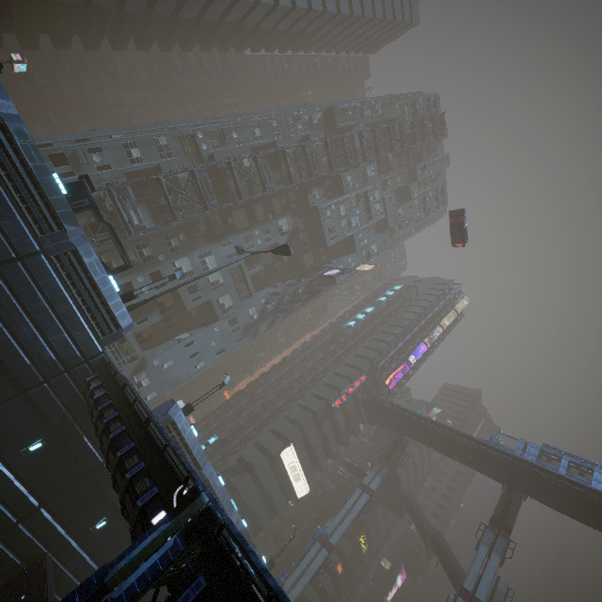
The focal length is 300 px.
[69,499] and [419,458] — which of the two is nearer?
[69,499]

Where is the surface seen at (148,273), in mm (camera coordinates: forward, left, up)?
(31203, 15845, 2877)

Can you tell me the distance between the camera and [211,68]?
60.7m

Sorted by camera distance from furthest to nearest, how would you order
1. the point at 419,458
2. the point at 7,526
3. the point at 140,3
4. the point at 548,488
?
the point at 419,458
the point at 548,488
the point at 140,3
the point at 7,526

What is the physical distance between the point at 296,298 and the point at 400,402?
47.4 m

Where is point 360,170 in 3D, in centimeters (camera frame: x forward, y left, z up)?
(4662, -925, 2018)

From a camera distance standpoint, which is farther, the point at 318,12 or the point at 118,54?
the point at 118,54

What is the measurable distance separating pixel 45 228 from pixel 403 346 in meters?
59.8

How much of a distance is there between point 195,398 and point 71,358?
53657 mm

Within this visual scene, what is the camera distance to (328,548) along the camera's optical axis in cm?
3862

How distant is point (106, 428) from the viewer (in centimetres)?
1205

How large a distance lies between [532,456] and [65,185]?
171 feet

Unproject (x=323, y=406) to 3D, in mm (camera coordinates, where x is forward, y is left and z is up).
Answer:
(47812, -3511, -16809)

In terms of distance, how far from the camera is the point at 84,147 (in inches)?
1044

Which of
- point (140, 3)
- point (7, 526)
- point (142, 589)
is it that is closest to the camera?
point (142, 589)

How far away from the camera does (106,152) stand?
27625mm

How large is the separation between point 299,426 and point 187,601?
141ft

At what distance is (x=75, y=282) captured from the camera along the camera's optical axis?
52.7 feet

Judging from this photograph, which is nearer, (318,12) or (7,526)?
(7,526)

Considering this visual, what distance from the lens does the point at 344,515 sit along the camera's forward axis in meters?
42.1

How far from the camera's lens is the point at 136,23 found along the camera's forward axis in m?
32.8

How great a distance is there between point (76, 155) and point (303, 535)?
6115cm

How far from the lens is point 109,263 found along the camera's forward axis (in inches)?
1139
